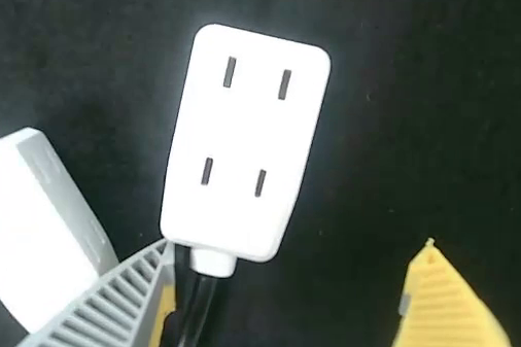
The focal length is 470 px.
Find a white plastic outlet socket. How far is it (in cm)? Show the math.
Location: (253, 85)
Opposite edges: (217, 250), (266, 36)
Apparent size = √((266 − 217)² + (250 − 36)²) = 220 px
Actual size ≈ 4.5 cm
Distance from the camera = focal length × actual size ÷ apparent size = 470 × 4.5 ÷ 220 = 9.6 cm
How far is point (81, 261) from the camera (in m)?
0.108
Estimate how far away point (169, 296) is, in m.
0.111
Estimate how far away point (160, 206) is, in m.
0.123
